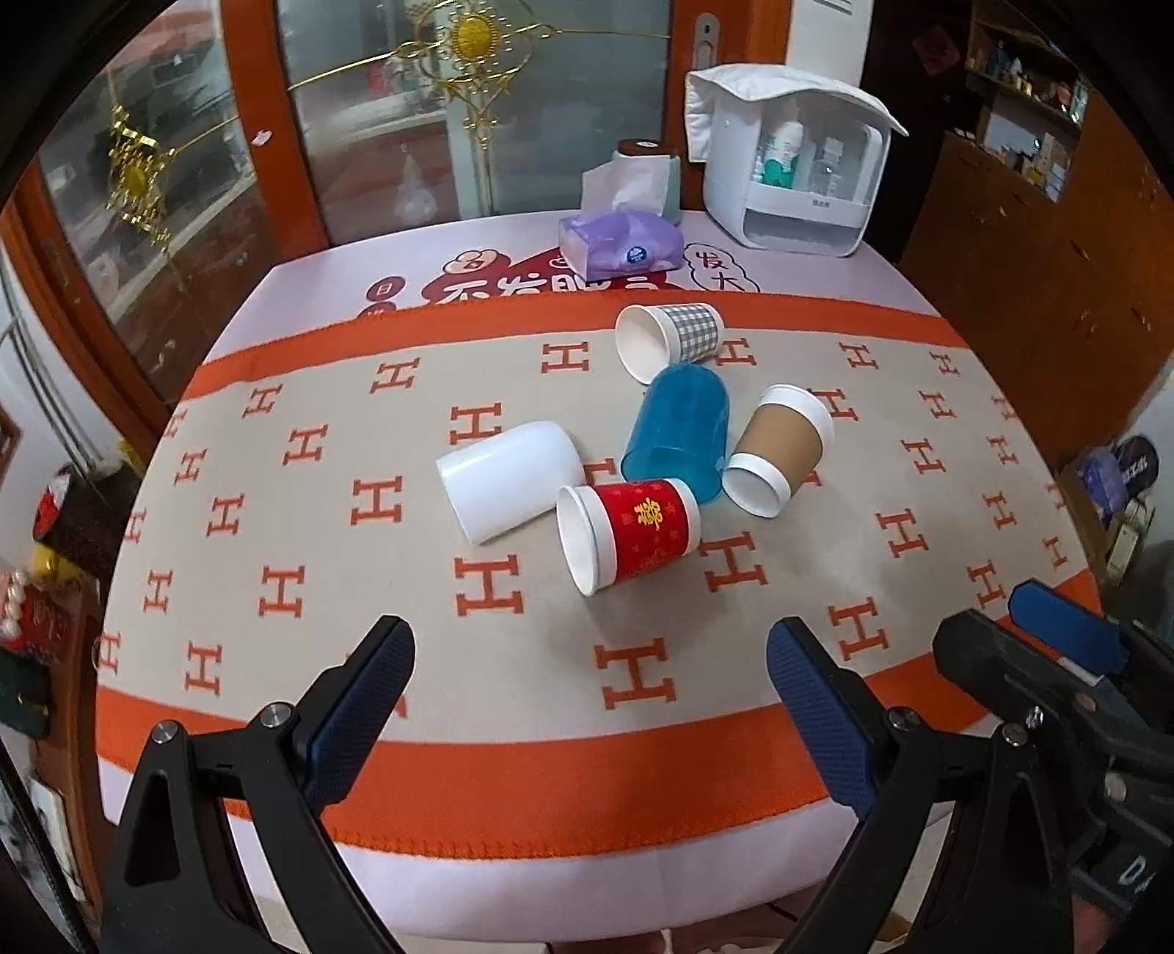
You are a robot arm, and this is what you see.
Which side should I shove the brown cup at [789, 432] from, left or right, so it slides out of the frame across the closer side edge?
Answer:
Left
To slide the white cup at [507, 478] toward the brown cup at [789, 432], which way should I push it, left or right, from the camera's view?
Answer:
Right
